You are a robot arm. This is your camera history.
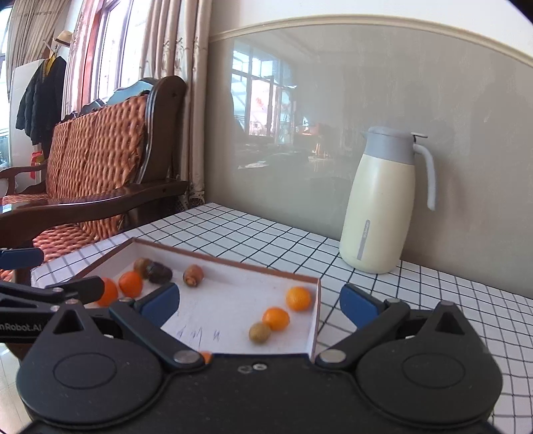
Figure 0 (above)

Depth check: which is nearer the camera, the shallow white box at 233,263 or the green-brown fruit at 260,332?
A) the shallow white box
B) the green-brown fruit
B
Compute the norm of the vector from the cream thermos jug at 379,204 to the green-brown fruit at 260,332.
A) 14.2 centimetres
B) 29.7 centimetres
B
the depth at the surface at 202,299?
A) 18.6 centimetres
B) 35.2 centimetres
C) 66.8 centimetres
B
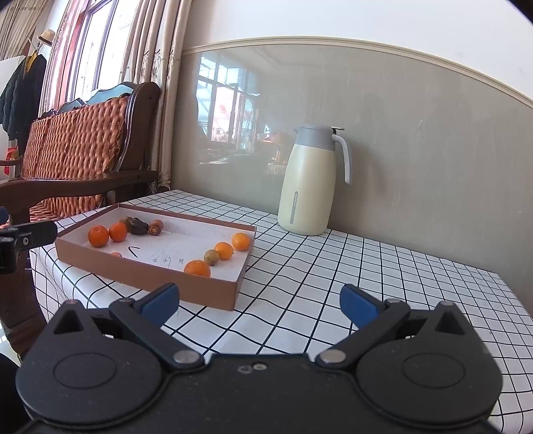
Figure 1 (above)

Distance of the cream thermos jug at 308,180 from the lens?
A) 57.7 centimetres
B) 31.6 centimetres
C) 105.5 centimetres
A
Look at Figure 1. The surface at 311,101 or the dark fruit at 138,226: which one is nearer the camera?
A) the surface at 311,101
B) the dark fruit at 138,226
B
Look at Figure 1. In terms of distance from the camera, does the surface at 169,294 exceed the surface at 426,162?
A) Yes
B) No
B
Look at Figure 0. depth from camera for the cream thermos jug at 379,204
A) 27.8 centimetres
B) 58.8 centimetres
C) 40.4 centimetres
C
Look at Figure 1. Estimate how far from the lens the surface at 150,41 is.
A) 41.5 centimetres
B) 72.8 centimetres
B
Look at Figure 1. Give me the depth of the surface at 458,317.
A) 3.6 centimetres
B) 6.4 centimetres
B
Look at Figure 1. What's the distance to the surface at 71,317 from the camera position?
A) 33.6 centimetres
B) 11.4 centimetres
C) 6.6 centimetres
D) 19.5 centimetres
C
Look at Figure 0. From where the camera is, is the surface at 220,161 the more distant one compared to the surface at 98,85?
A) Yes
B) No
B
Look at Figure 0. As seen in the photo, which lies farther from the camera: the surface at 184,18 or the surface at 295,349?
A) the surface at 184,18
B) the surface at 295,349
A
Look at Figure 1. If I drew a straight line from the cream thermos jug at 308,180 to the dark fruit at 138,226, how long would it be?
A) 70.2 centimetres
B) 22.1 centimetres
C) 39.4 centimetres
C
